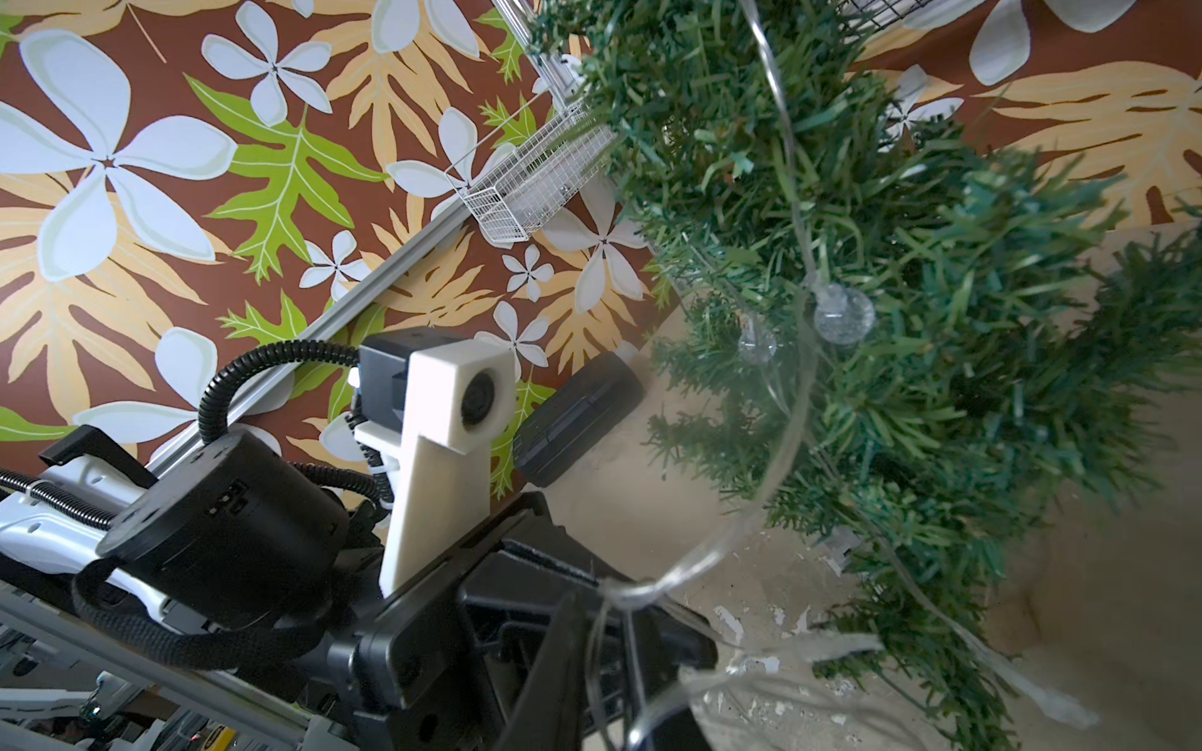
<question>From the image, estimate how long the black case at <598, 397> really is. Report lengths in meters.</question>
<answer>I make the black case at <598, 397> about 0.238 m.</answer>
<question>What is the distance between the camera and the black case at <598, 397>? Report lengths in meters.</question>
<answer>Looks like 0.688 m.</answer>
